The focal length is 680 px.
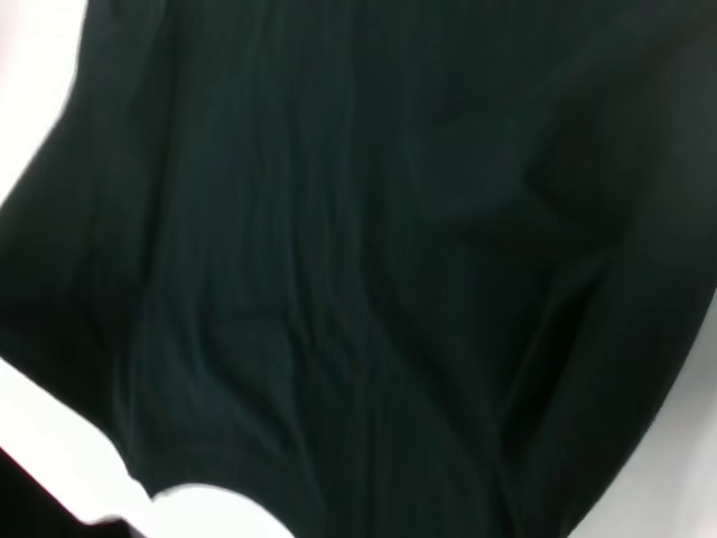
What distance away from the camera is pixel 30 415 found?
0.54 meters

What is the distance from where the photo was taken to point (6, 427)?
0.56 meters
